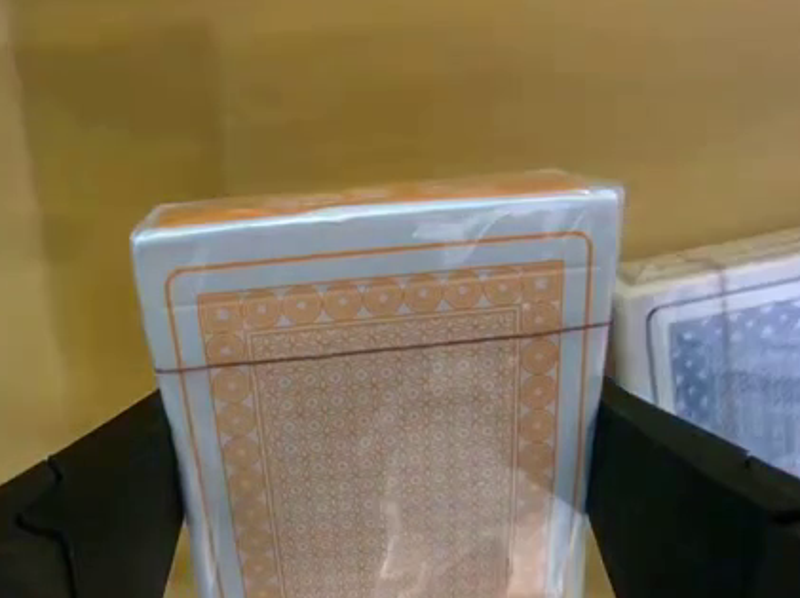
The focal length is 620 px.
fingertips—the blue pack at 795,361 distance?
8.0 cm
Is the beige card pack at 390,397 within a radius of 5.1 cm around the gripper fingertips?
yes
